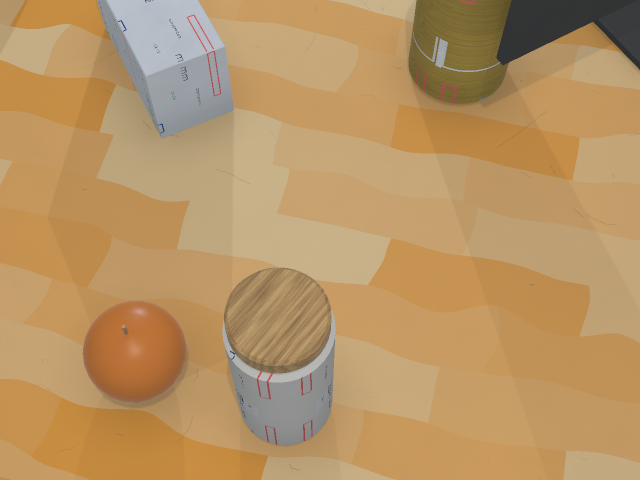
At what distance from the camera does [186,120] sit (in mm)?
695

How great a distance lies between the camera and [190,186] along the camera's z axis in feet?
2.225

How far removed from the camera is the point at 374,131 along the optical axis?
0.704 meters

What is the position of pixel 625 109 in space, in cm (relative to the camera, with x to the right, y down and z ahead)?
(24.7, -10.5, 71.5)

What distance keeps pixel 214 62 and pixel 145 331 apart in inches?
8.48

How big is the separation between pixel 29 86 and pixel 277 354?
1.279 ft

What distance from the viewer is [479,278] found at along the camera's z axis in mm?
641

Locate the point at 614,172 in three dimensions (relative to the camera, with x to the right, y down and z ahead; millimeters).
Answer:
(228, -52, 685)

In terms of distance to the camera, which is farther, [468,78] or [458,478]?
[468,78]

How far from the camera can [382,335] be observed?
24.38 inches

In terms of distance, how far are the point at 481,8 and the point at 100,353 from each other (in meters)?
0.346

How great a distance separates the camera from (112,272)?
64.3 cm

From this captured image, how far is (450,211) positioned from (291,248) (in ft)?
0.406

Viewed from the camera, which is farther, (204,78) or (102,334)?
(204,78)

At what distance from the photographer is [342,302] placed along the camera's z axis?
0.631 meters

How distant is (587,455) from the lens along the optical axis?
1.899ft

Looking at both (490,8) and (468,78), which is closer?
(490,8)
